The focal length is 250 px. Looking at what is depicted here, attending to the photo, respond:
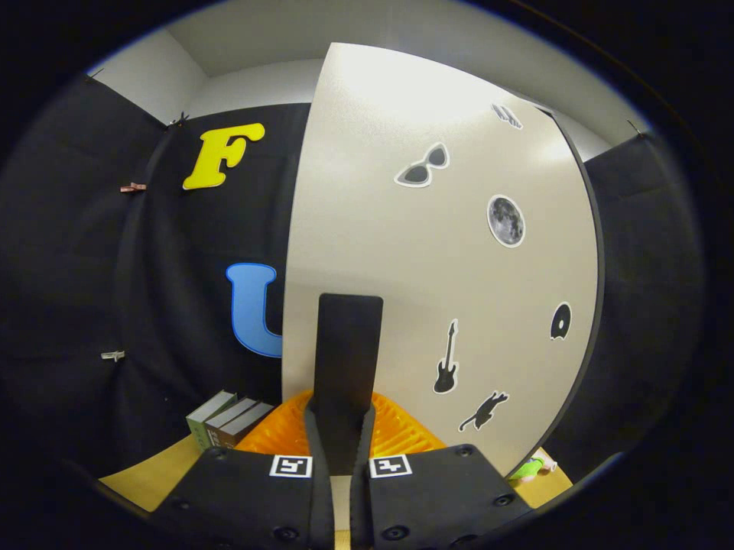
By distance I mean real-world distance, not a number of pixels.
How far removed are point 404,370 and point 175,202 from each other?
906 millimetres

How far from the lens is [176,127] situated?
0.658 metres

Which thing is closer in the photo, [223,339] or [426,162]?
[426,162]

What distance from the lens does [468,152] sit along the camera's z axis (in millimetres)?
169

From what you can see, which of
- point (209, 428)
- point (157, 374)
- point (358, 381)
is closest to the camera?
point (358, 381)

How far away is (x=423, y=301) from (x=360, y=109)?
17.9cm

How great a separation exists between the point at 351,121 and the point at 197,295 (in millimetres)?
731

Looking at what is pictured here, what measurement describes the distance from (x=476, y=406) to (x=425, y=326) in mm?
105

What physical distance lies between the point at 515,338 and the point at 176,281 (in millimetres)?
862

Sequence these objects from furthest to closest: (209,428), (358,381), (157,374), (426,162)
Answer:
(157,374), (209,428), (426,162), (358,381)

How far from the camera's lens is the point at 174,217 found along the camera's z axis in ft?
2.039

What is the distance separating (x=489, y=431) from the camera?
172mm

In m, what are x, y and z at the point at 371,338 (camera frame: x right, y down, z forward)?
(0.003, 0.037, 0.121)

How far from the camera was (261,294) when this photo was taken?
0.641 metres

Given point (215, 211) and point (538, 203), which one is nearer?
point (538, 203)

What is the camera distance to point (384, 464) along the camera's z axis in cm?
6.2

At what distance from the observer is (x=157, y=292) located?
59.6 centimetres

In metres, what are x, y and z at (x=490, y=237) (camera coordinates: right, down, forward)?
(0.095, -0.033, 0.169)

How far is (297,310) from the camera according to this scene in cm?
14.2

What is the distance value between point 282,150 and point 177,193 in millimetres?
418

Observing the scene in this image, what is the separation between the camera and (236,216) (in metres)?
0.652

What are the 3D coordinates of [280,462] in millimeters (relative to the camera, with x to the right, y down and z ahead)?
(-27, 74, 57)
